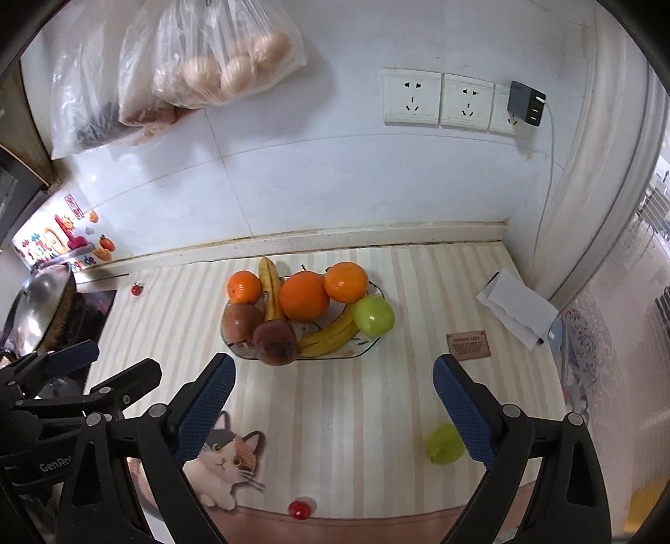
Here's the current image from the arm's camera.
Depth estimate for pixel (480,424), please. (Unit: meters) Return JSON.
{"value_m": 0.067}
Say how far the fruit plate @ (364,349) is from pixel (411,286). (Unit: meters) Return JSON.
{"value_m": 0.154}
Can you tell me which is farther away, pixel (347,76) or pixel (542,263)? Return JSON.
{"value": "pixel (542,263)"}
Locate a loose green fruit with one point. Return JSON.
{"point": [444, 443]}
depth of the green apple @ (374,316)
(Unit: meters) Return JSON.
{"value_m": 0.345}
